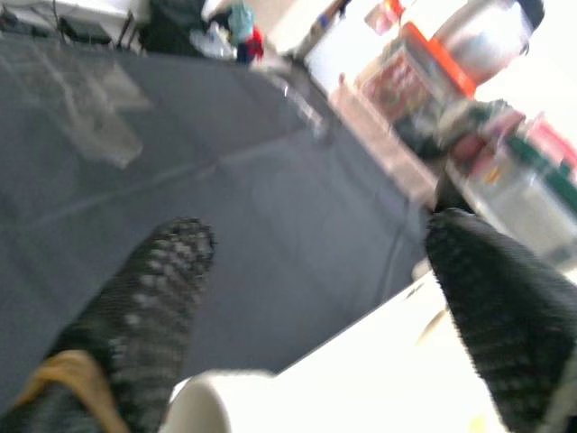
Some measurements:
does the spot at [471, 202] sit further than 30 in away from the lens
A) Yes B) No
A
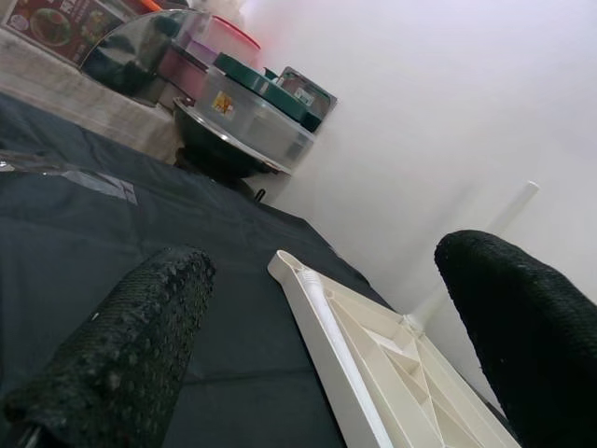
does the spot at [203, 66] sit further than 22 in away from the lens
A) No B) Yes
B
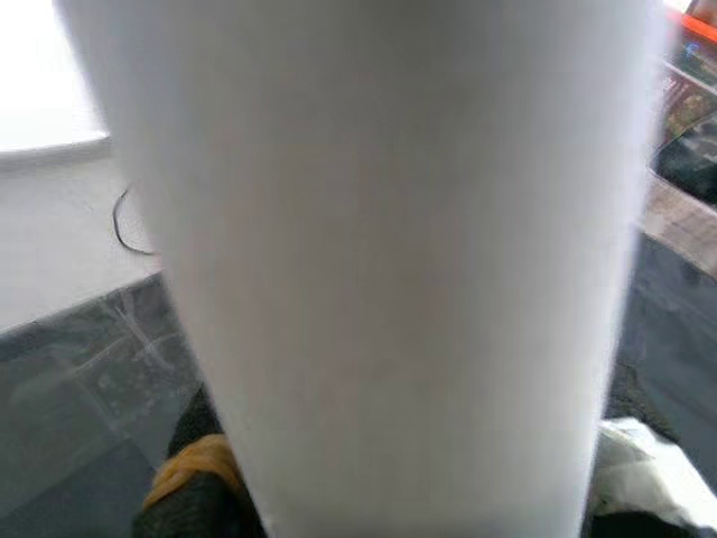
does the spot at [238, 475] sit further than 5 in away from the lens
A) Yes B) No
B
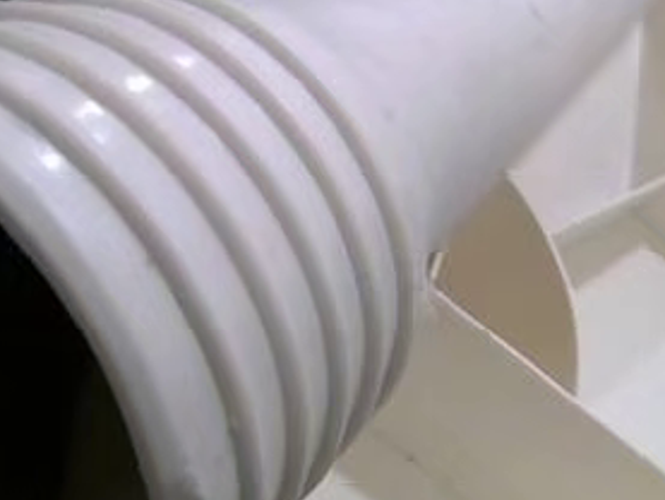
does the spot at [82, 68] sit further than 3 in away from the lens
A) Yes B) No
B
